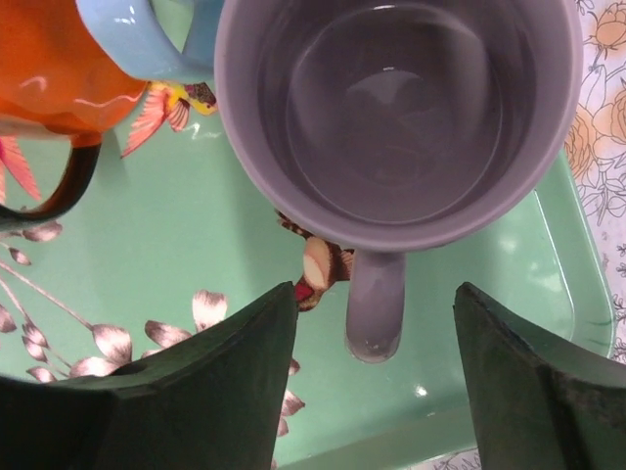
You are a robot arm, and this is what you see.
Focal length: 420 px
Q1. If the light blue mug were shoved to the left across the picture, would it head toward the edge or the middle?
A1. the edge

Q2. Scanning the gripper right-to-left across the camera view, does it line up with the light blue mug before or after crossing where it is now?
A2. after

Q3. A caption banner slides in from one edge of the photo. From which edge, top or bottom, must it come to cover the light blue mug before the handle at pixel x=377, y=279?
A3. top

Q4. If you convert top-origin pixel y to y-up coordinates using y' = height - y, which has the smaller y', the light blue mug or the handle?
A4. the handle

